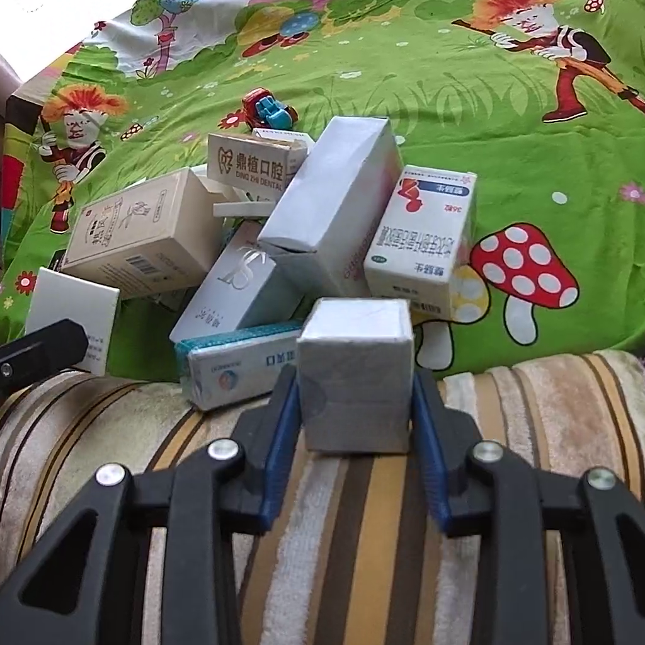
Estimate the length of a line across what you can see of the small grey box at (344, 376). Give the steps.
Real size ≈ 3.3 cm
Endpoints: (298, 376), (413, 376)
Size in pixels = 413 - 298 = 115 px
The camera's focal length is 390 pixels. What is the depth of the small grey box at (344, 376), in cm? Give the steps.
Distance = focal length × real size / size in pixels = 390 × 3.3 / 115 = 11.2 cm
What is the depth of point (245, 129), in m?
0.343
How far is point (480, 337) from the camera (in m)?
0.187
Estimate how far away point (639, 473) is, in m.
0.093
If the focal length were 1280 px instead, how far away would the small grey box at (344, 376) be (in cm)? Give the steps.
Distance = focal length × real size / size in pixels = 1280 × 3.3 / 115 = 36.7 cm
